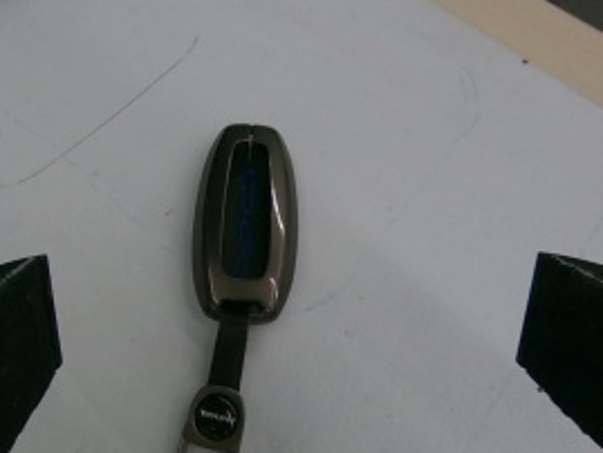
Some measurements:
Does the round black badge measure less than 3cm from side to side? (Y/N)

Y

Distance from the dark car key at <247, 205> to the round black badge at <216, 411>? I need it in centimeters.

7.8

I want to know how far the dark car key is from the camera. I need it in centimeters.

19.2

From where this photo was taken, how far away is the round black badge? I need it in centimeters.

16.7

